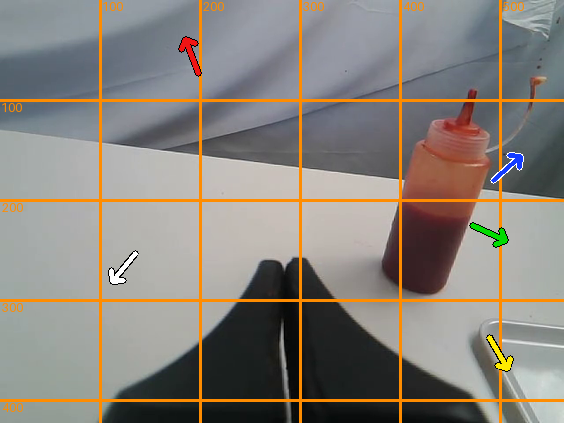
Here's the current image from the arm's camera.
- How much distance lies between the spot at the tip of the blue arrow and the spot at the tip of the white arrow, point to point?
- 130.9cm
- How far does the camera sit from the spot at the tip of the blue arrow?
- 134.6cm
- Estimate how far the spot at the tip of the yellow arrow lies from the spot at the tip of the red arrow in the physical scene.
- 90.3cm
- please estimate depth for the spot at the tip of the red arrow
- 100.1cm
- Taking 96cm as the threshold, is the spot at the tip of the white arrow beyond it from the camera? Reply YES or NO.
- NO
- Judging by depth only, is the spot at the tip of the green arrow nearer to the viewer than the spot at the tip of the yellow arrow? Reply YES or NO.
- NO
